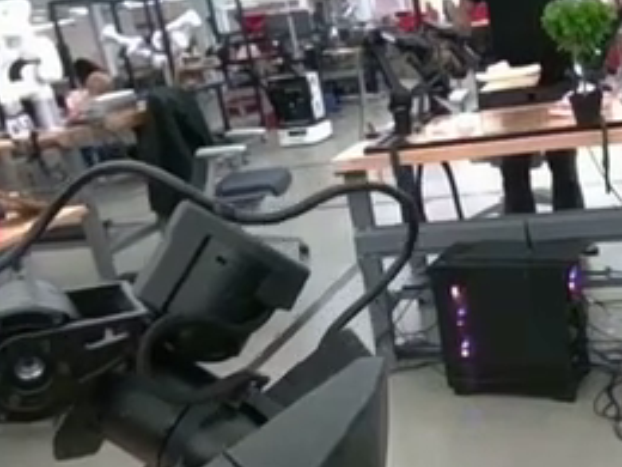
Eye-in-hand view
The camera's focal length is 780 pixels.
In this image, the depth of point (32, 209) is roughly 2963 millimeters.
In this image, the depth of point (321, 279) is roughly 3979 millimeters.
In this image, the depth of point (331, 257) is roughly 4230 millimeters.
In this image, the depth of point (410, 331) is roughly 3011 millimeters.
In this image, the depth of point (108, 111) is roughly 3967 millimeters.
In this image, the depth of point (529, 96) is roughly 2807 millimeters.
